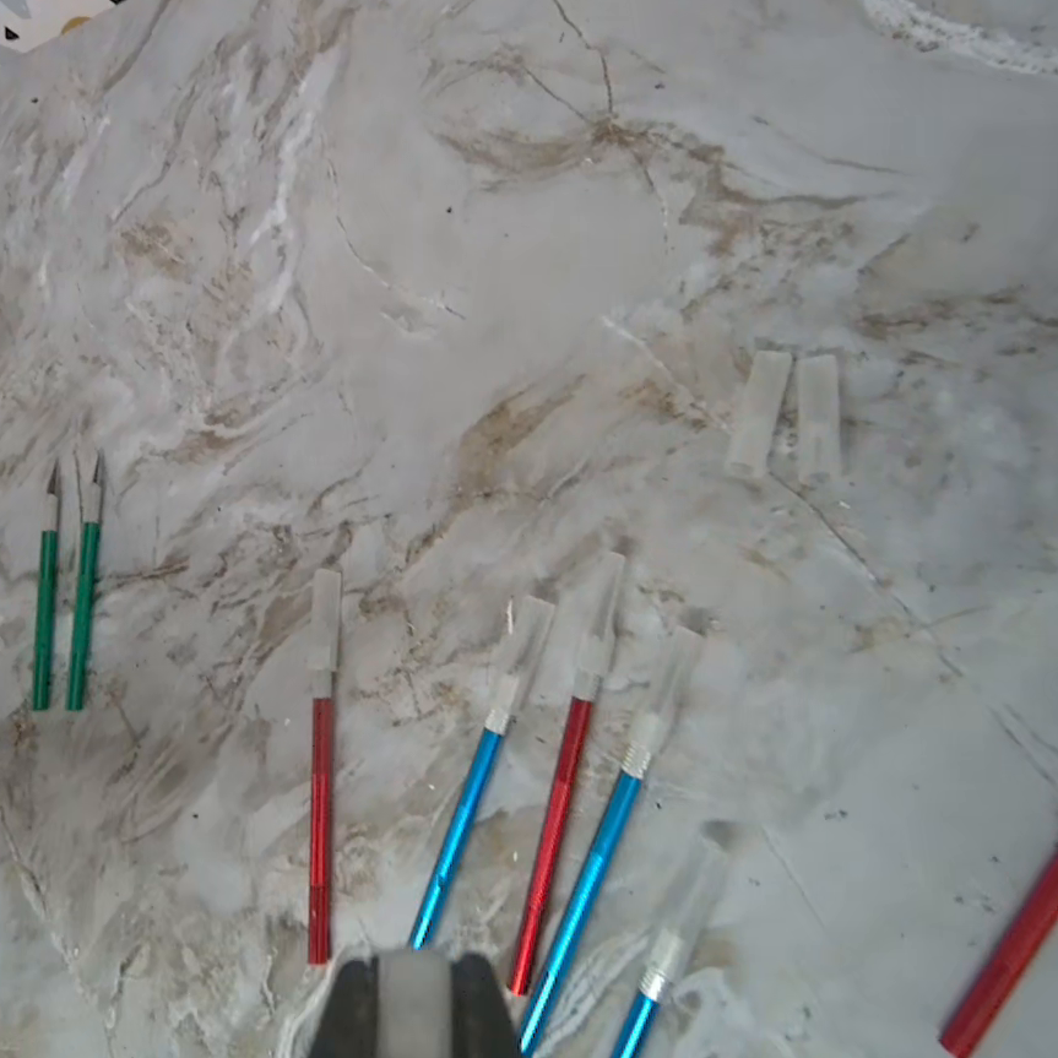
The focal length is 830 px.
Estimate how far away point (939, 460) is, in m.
0.253
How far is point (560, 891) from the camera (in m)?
0.281
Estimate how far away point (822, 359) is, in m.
0.272
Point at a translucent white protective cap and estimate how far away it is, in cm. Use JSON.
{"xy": [649, 730], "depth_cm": 26.9}
